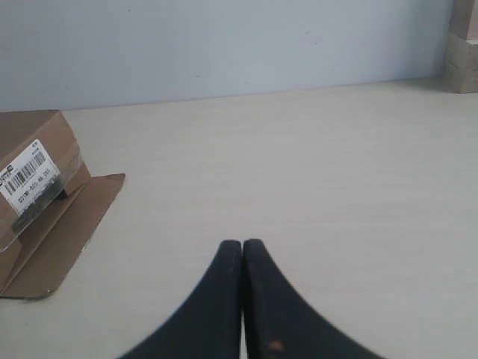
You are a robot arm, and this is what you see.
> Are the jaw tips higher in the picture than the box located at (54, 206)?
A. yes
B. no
B.
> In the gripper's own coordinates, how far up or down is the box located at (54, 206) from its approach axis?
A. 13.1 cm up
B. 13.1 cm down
B.
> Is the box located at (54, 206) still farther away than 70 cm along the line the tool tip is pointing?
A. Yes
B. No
B.
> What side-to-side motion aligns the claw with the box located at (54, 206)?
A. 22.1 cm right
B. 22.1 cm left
B.
